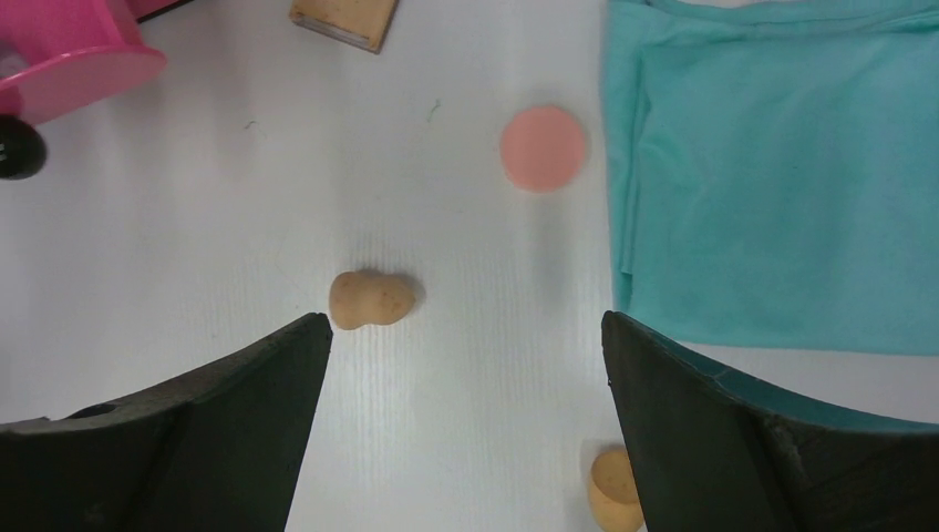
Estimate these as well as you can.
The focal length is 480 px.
**Question:** Turning the picture 90 degrees clockwise into portrait, which half would hold the black knob, the bottom or top?
(A) bottom
(B) top
**Answer:** B

**Question:** To centre the black knob in the frame, would a right or left pan of the camera help?
(A) right
(B) left
**Answer:** B

**Question:** Hit the teal cloth located at 771,99 sideways toward the farthest side edge of the frame. Which way is that, right or left?
(A) left
(B) right
**Answer:** A

